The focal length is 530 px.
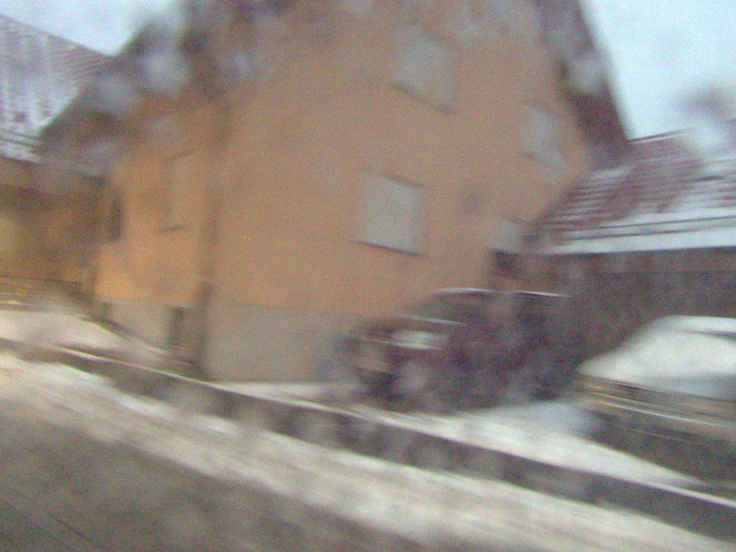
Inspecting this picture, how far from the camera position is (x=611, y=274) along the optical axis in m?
10.4

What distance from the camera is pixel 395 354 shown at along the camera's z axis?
6.42 m

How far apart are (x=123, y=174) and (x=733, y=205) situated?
39.1ft

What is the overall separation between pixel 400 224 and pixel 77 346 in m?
5.30

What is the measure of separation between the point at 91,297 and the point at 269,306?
655cm

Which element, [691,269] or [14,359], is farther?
[691,269]

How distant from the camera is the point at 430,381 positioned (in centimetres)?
610

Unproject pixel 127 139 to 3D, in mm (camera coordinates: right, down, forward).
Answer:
(-4947, -2721, 11773)

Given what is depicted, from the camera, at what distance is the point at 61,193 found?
1390 centimetres

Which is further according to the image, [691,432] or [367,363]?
[367,363]

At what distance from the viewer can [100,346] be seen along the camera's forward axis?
8.57m

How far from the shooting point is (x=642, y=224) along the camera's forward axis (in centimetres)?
931

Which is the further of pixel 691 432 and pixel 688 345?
pixel 688 345

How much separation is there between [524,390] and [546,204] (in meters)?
4.96

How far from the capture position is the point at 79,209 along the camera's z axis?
1406 centimetres

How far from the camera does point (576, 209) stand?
38.4 ft

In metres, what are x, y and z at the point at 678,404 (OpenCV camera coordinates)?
(3.11, 1.24, 4.94)

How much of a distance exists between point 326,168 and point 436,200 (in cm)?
245

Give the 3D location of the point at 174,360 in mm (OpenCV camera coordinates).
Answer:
(-2803, 1200, 8031)

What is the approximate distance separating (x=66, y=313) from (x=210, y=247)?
643 cm

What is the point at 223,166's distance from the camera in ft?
25.8

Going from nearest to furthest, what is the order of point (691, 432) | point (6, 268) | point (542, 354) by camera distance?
point (691, 432) → point (542, 354) → point (6, 268)

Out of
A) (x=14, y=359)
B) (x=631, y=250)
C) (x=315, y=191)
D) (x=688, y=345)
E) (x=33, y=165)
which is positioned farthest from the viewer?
(x=33, y=165)
